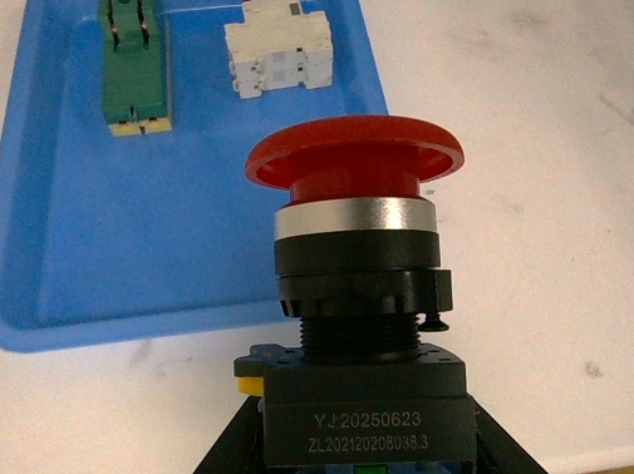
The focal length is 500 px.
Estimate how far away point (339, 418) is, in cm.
7.1
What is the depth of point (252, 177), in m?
0.087
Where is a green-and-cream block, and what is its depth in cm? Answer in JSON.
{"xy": [134, 63], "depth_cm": 35.7}
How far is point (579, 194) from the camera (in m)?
0.353
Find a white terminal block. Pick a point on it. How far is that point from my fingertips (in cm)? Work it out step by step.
Where the fingertips would meet: at (353, 388), depth ≈ 10.2 cm
White terminal block: at (276, 53), depth ≈ 35.5 cm
Ahead = object depth - fingertip depth = 35.5 - 10.2 = 25.3 cm
Right of the fingertips ≈ -3.2 cm
Down from the fingertips ≈ -18.5 cm
Total distance = √(ahead² + right² + down²) = √(25.3² + (-3.2)² + (-18.5)²) = 31.5 cm
